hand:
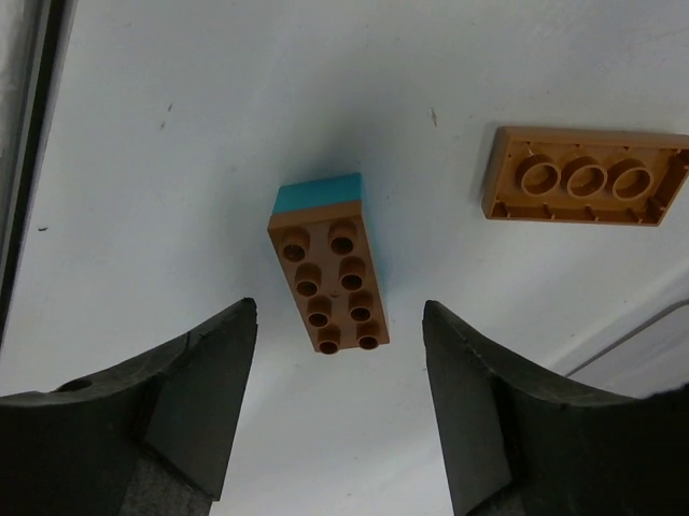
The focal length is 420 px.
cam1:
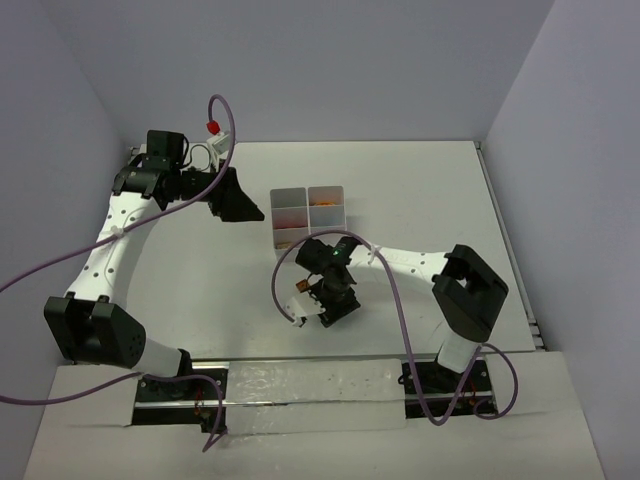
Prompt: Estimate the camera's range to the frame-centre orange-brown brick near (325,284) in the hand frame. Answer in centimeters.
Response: 15 centimetres

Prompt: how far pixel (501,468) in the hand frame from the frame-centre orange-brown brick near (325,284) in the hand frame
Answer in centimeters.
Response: 9 centimetres

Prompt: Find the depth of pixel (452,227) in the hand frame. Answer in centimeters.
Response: 17 centimetres

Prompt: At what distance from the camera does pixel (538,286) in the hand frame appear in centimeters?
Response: 19 centimetres

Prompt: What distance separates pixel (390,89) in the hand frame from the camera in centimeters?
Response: 14 centimetres

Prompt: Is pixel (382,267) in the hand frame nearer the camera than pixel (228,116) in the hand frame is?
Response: no

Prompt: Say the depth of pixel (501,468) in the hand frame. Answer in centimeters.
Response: 7 centimetres

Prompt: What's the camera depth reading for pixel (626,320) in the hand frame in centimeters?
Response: 20 centimetres

